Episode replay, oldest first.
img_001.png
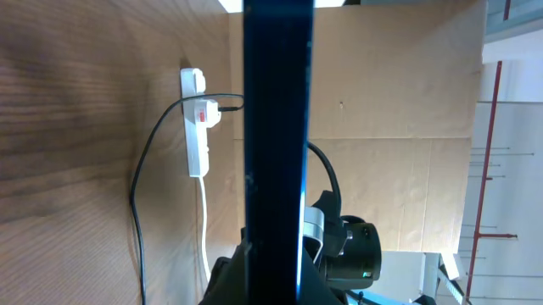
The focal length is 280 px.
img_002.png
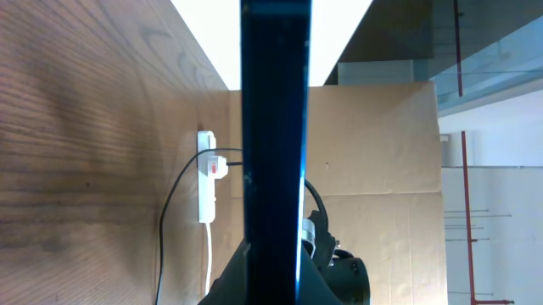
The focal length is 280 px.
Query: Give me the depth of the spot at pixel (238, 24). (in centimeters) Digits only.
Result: 56.5
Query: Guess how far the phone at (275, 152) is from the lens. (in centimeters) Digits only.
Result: 5.3
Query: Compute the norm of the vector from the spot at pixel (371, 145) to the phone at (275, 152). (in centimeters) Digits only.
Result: 100.9
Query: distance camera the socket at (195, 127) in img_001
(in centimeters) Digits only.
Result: 51.4
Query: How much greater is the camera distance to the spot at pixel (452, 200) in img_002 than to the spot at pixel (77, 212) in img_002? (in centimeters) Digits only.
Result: 268.4
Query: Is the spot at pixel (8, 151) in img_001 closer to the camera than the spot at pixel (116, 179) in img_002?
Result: Yes.
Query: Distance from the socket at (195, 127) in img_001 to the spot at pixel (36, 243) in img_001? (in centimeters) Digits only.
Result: 32.5
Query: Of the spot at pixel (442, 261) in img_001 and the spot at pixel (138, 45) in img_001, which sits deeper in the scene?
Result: spot at pixel (442, 261) in img_001
